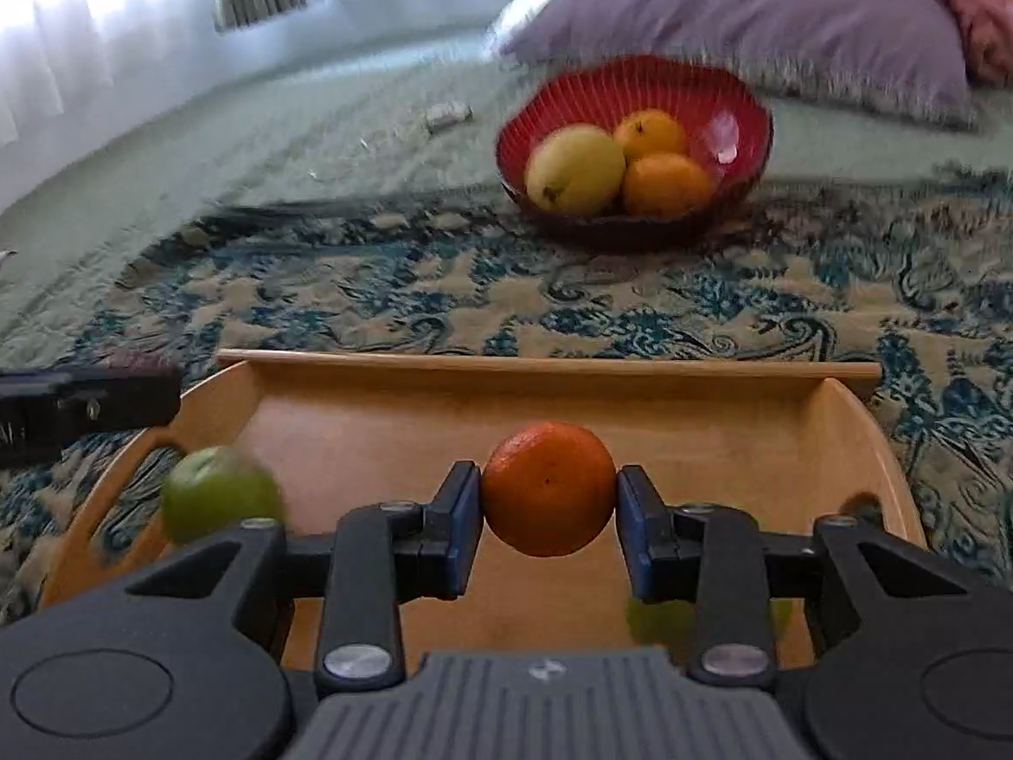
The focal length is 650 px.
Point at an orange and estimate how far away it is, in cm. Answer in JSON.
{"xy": [548, 487], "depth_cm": 13.2}
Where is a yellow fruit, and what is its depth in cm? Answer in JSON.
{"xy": [575, 168], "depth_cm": 45.2}
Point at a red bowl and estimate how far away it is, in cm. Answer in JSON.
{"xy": [721, 102], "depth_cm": 50.0}
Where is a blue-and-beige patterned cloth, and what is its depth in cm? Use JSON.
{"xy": [990, 332], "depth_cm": 31.8}
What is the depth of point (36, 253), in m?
0.698
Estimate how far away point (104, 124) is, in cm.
115.8
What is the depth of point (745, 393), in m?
0.301
